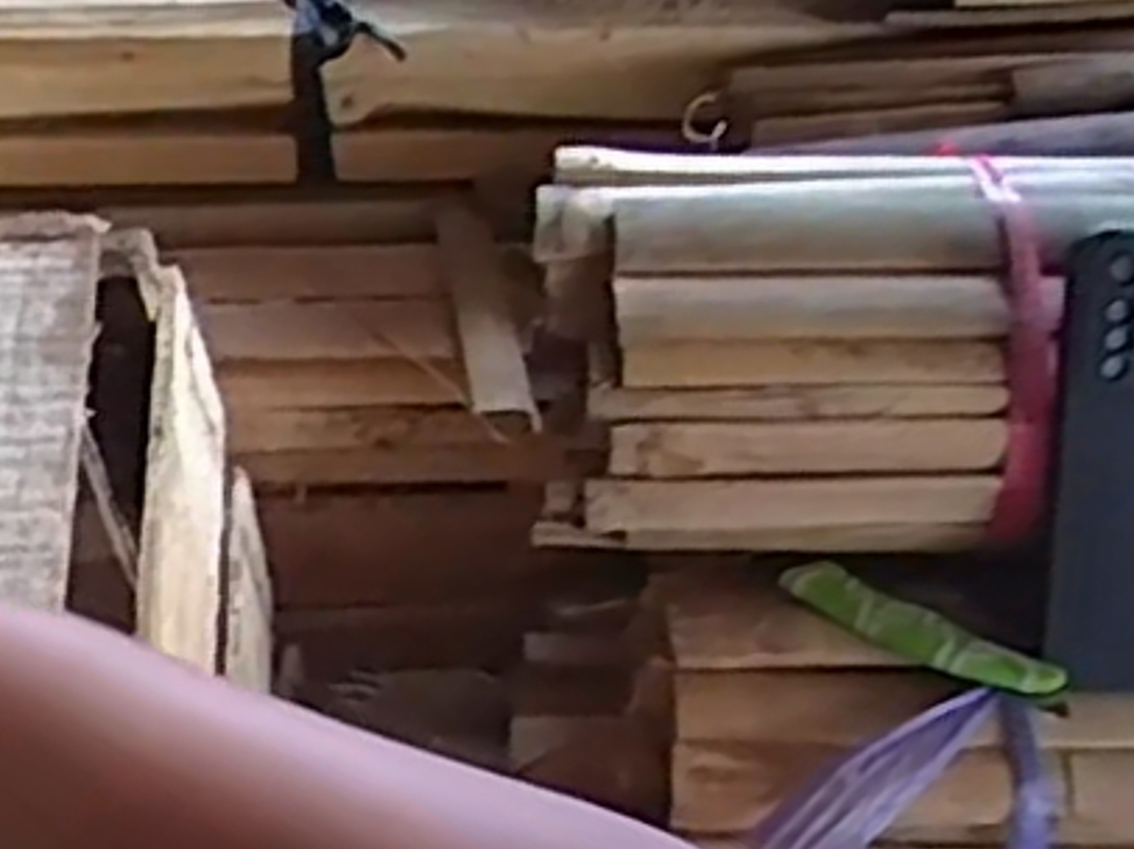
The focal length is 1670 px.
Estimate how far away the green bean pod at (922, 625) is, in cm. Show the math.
Opposite edges: (782, 573), (1058, 700)
Actual size: about 10.6 cm
Size in the image = sqrt((1058 - 782)^2 + (700 - 573)^2) = 304 px
Distance from the camera = focal length * actual size / size in the image = 1670 * 10.6 / 304 = 58.2 cm
